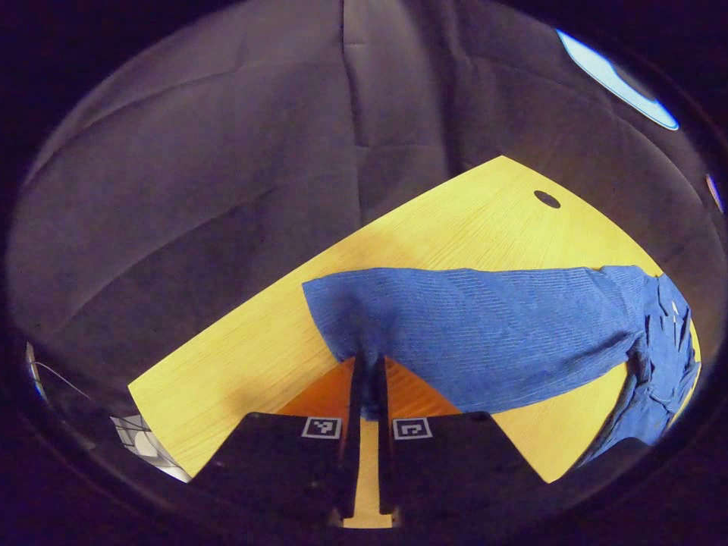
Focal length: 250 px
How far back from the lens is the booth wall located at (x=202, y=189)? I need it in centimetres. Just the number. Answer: 38
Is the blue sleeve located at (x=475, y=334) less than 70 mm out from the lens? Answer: no
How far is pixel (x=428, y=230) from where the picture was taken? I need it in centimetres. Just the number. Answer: 24
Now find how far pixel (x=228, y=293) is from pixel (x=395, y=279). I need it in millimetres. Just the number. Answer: 543
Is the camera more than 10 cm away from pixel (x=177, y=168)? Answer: yes
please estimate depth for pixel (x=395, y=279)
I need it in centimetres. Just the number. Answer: 18
